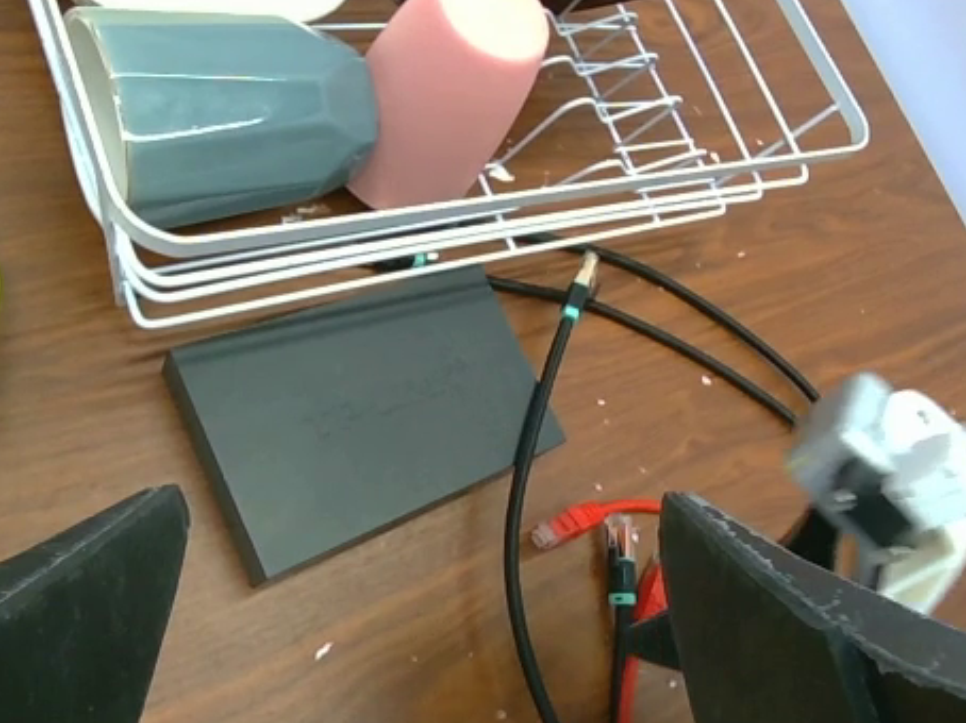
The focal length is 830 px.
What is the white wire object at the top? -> A wire rack
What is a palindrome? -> A palindrome is a word or phrase that reads the same forwards and backwards.
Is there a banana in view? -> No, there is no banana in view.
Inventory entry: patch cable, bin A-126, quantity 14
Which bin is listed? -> A-126
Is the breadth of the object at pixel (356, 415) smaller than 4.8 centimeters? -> No.
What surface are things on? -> A brown wood-grain tabletop
